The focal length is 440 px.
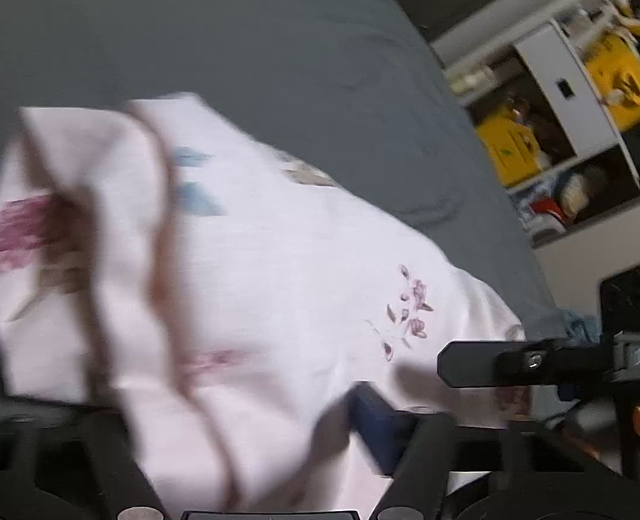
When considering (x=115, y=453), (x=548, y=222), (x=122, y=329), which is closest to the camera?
(x=115, y=453)

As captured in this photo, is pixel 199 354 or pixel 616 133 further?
pixel 616 133

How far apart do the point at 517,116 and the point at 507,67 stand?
23.2 centimetres

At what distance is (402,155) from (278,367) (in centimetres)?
23.4

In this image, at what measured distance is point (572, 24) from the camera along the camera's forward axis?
4.778 ft

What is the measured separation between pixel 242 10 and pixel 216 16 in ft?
0.090

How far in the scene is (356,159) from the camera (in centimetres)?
26.6

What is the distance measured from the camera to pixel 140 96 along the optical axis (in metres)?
0.171

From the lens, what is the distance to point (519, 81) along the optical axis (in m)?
1.800

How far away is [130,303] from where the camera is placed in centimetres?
10.1

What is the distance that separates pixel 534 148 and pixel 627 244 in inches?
23.82

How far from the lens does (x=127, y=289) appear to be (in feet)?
0.335

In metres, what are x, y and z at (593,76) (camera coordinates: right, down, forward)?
(1.166, -0.774, 1.518)

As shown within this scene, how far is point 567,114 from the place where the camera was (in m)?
1.604

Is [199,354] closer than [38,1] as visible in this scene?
Yes

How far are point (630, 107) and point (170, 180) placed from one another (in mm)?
2010

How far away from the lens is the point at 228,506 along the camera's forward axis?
0.101 m

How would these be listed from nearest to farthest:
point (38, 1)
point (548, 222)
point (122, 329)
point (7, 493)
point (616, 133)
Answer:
point (7, 493) < point (122, 329) < point (38, 1) < point (616, 133) < point (548, 222)

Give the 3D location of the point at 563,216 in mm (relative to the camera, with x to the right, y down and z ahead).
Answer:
(1214, -227, 1992)

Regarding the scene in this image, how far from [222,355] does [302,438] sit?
3.2 centimetres

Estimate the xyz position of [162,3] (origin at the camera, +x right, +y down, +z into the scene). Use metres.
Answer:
(-0.080, -0.139, 0.202)

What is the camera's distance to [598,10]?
137.9cm

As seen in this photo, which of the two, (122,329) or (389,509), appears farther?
(122,329)
